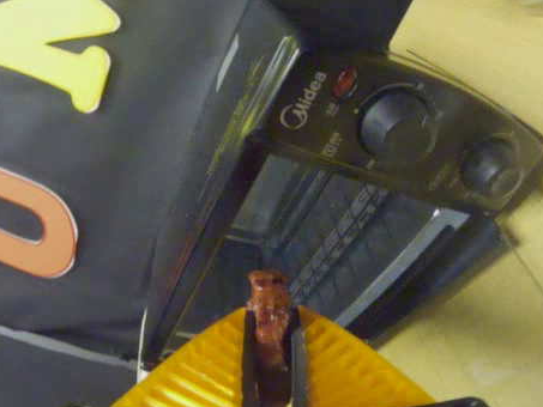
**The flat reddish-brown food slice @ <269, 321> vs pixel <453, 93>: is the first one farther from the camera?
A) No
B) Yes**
A

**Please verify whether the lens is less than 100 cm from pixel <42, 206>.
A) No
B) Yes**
B

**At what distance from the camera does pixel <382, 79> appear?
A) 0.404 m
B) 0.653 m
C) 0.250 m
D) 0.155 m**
D

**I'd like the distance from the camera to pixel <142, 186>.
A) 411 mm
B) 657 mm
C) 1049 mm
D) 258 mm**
B

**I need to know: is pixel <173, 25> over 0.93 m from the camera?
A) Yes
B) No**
B

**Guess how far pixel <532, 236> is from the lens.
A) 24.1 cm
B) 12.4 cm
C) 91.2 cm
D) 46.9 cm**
A

